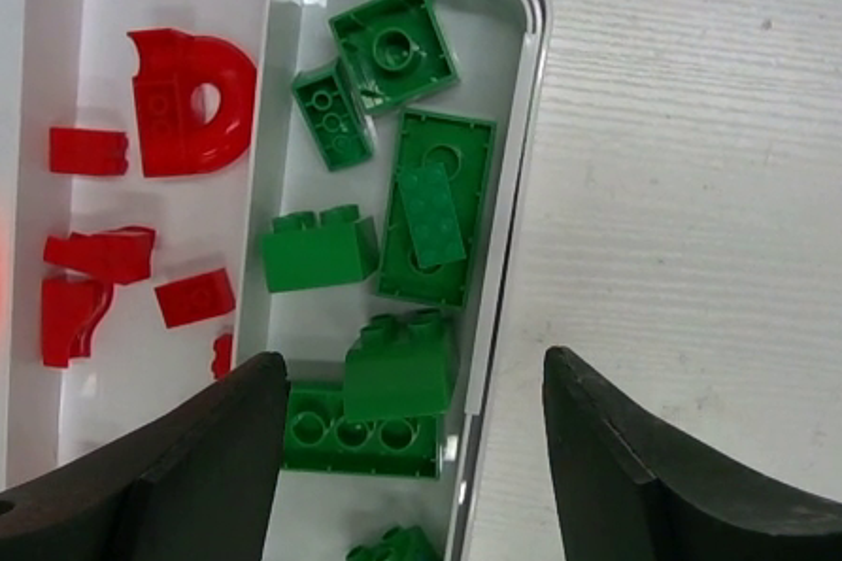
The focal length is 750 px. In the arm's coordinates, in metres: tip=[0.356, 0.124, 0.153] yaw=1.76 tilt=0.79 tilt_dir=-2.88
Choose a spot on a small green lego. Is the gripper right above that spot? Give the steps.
Small green lego: pixel (401, 367)
Spot straight below the gripper: (449, 301)
Error right in the picture: about -0.014 m
Error up in the picture: about -0.018 m
Picture right, in the arm's axes = (cos(yaw), sin(yaw)) = (cos(1.76), sin(1.76)) = (-0.188, 0.982)
Picture up, in the arm's axes = (-sin(yaw), cos(yaw)) = (-0.982, -0.188)
Move = error right * picture right + error up * picture up = -0.014 * (-0.188, 0.982) + (-0.018) * (-0.982, -0.188) = (0.020, -0.010) m
Target = tip + move = (0.356, 0.124) + (0.020, -0.010) = (0.376, 0.114) m
Distance to move = sqrt(0.020^2 + (-0.010)^2) = 0.022 m
Lined up (within 0.02 m)? 0.022 >= 0.02, so no
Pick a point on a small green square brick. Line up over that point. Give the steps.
Small green square brick: pixel (329, 104)
Spot straight below the gripper: (449, 301)
Error right in the picture: about -0.038 m
Error up in the picture: about 0.065 m
Picture right, in the arm's axes = (cos(yaw), sin(yaw)) = (cos(1.76), sin(1.76)) = (-0.188, 0.982)
Picture up, in the arm's axes = (-sin(yaw), cos(yaw)) = (-0.982, -0.188)
Move = error right * picture right + error up * picture up = -0.038 * (-0.188, 0.982) + 0.065 * (-0.982, -0.188) = (-0.057, -0.050) m
Target = tip + move = (0.356, 0.124) + (-0.057, -0.050) = (0.299, 0.074) m
Distance to move = sqrt((-0.057)^2 + (-0.050)^2) = 0.076 m
Lined up before the move (within 0.02 m)? 0.076 >= 0.02, so no
